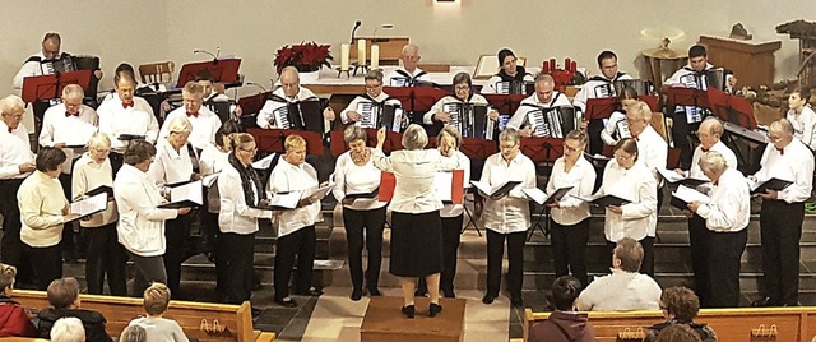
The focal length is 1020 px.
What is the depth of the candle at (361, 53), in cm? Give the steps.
Opposite edges: (361, 38), (362, 65)
Physical span ≈ 30.1 cm
Span in pixels = sqrt((362 - 361)^2 + (65 - 38)^2) = 27 px
Depth = focal length * physical span / span in pixels = 1020 * 30.1 / 27 = 1137.1 cm
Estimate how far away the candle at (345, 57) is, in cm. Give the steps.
Opposite edges: (345, 43), (344, 71)
Physical span ≈ 29.6 cm
Span in pixels = sqrt((345 - 344)^2 + (71 - 43)^2) = 28 px
Depth = focal length * physical span / span in pixels = 1020 * 29.6 / 28 = 1078.3 cm
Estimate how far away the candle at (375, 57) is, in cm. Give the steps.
Opposite edges: (375, 44), (374, 69)
Physical span ≈ 27.7 cm
Span in pixels = sqrt((375 - 374)^2 + (69 - 44)^2) = 25 px
Depth = focal length * physical span / span in pixels = 1020 * 27.7 / 25 = 1130.2 cm
